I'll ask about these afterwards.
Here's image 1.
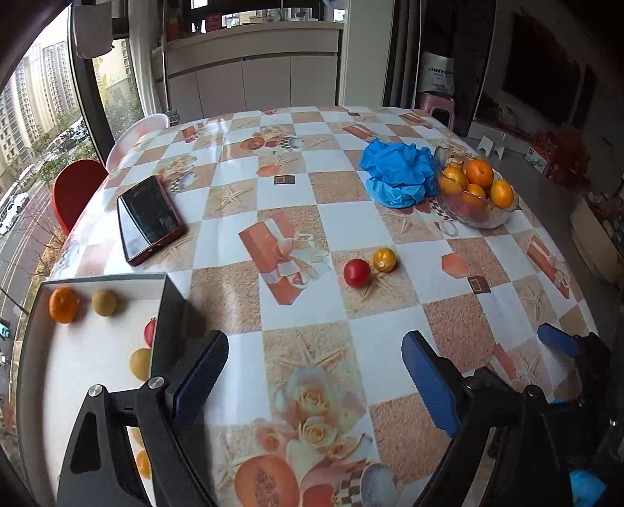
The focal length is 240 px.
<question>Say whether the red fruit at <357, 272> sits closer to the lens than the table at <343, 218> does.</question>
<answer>Yes.</answer>
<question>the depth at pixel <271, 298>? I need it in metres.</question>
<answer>0.184 metres.</answer>
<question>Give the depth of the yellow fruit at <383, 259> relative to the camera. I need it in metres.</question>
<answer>0.192 metres.</answer>
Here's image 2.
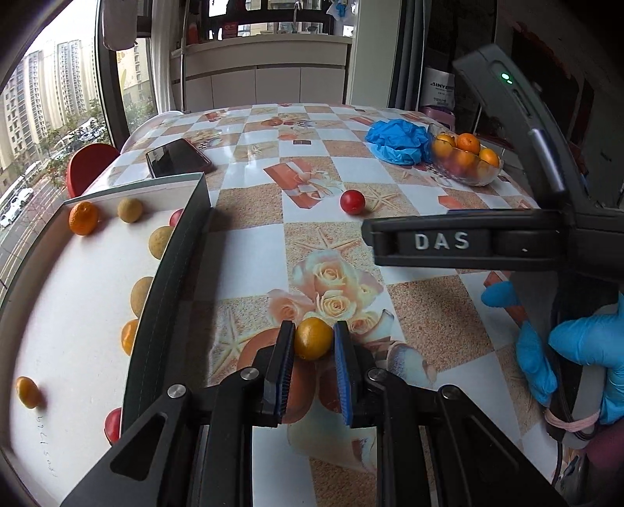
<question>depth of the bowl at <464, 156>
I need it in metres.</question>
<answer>0.232 metres.</answer>
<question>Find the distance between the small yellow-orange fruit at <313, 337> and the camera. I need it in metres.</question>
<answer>0.113 metres.</answer>
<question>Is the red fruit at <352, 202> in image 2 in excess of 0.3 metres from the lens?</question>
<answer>No.</answer>
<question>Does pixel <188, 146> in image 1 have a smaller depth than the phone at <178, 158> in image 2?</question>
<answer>No.</answer>
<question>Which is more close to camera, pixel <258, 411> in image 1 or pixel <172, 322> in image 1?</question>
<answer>Pixel <258, 411> in image 1.</answer>
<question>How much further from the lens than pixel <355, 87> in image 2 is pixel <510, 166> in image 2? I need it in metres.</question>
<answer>0.758 metres.</answer>
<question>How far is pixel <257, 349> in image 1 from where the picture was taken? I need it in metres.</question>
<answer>0.159 metres.</answer>
